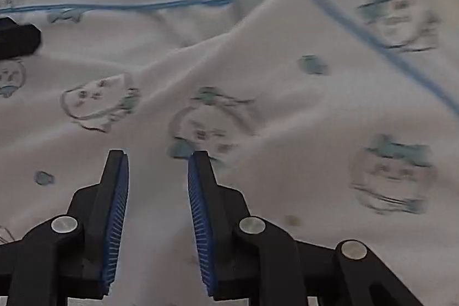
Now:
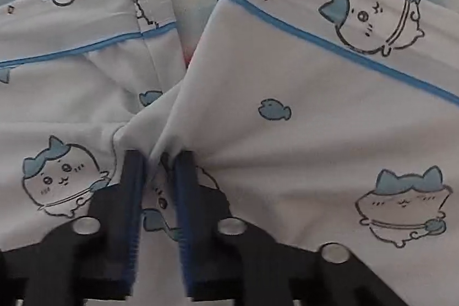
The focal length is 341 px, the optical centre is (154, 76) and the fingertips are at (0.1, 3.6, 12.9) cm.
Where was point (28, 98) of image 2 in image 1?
[92, 38]
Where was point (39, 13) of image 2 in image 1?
out of view
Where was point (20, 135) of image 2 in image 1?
[77, 67]
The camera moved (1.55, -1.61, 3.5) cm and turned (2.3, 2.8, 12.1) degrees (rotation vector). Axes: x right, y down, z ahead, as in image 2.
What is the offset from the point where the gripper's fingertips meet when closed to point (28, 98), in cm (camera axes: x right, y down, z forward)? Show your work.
In image 1: (92, 38)
Lens distortion: too large to triangulate
Estimated depth ≈ 15.7 cm
Right of the camera ≈ -6.1 cm
Down from the camera ≈ 1.1 cm
Offset = (right, down, depth) - fingertips = (-6.1, 1.1, 15.7) - (0.1, 3.6, 12.9) = (-6.2, -2.5, 2.8) cm
Is that point where the fingertips would close? no
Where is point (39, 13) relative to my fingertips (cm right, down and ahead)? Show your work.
In image 1: out of view, so can't triangulate
Estimated depth ≈ 16.4 cm
Right of the camera ≈ -5.8 cm
Down from the camera ≈ -3.2 cm
Offset = (right, down, depth) - fingertips = (-5.8, -3.2, 16.4) - (0.1, 3.6, 12.9) = (-5.9, -6.8, 3.5) cm
Is that point where the fingertips would close? no
